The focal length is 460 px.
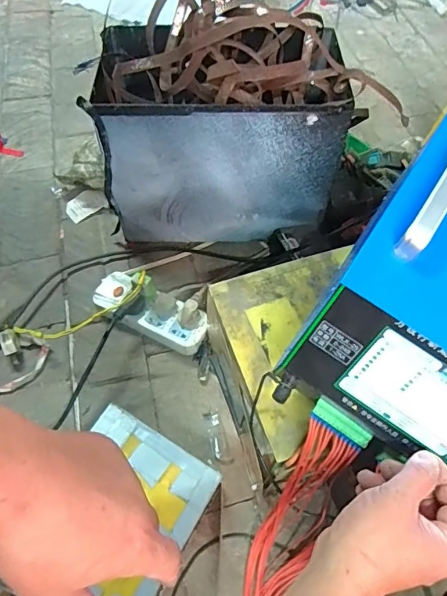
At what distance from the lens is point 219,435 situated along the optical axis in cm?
66.9

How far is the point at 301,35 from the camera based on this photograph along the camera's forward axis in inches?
26.47

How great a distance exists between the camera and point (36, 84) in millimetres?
1055

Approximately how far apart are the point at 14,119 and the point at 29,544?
3.293 ft

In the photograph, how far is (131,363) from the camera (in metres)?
0.724

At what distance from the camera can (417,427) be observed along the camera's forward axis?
419 millimetres

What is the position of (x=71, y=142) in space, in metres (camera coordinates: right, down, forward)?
(-0.328, -0.337, 0.973)

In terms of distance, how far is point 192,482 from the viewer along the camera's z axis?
1.824 feet

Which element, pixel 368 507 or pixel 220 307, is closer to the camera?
pixel 368 507

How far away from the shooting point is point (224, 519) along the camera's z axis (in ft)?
2.014

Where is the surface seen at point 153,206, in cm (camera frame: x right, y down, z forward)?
(-11.7, -15.4, 75.6)

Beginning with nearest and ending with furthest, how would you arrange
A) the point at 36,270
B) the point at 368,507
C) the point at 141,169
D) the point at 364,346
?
the point at 368,507 < the point at 364,346 < the point at 141,169 < the point at 36,270

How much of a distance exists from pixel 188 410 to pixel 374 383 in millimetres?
342

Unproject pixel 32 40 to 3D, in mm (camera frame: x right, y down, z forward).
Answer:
(-489, -661, 1144)

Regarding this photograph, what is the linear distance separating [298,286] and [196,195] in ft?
0.801

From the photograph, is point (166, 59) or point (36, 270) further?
point (36, 270)

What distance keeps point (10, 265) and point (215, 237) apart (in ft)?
1.213

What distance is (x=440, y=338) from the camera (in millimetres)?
371

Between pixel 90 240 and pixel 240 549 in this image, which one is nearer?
pixel 240 549

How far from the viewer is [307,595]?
1.086 ft

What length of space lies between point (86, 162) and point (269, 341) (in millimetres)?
528

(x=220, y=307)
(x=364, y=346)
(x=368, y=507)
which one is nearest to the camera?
(x=368, y=507)

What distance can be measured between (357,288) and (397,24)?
1.210m
